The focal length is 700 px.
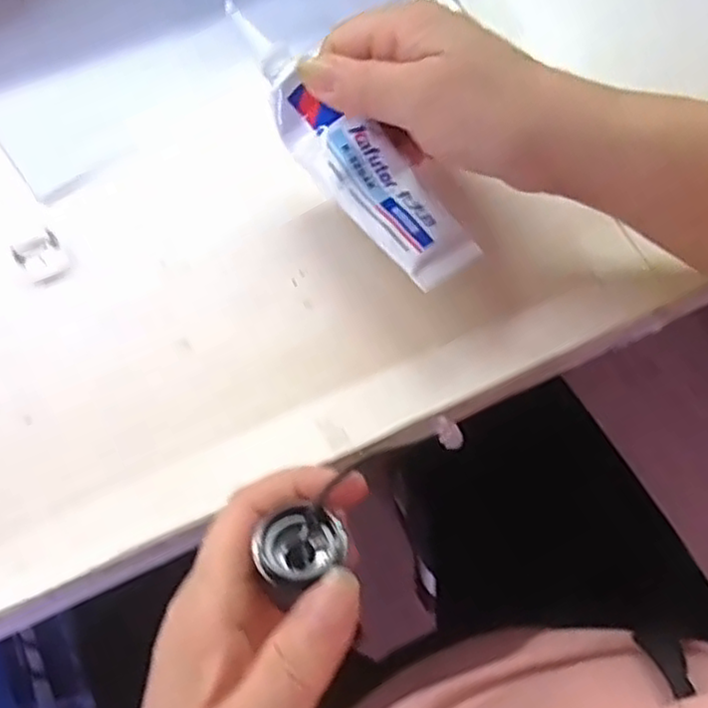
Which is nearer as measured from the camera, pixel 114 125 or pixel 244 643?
pixel 244 643

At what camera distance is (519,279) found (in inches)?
12.47

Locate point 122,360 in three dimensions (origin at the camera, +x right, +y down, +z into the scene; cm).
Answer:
(-10.1, 0.3, 30.4)

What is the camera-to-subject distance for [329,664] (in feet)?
0.656

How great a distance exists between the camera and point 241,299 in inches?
12.38

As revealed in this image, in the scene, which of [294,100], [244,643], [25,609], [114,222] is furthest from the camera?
[114,222]

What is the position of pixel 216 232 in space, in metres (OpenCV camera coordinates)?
(-0.064, -0.057, 0.325)

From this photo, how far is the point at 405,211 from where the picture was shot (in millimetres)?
293

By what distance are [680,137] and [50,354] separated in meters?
0.266

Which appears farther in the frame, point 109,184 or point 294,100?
point 109,184

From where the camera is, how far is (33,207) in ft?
1.078

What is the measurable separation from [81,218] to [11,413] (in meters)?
0.096

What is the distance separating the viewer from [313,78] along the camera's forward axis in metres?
0.284

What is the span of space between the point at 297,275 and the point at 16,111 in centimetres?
17.2

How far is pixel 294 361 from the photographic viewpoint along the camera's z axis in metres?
0.306

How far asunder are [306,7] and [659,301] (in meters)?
0.243

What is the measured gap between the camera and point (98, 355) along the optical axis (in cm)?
30.5

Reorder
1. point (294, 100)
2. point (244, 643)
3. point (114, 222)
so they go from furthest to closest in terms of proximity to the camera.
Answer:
1. point (114, 222)
2. point (294, 100)
3. point (244, 643)

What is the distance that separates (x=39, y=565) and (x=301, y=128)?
8.14 inches

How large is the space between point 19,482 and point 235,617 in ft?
0.416

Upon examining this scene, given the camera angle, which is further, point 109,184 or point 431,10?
point 109,184

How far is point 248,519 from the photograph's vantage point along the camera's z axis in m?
0.221

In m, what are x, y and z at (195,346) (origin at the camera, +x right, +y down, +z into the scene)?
(-0.070, -0.004, 0.306)
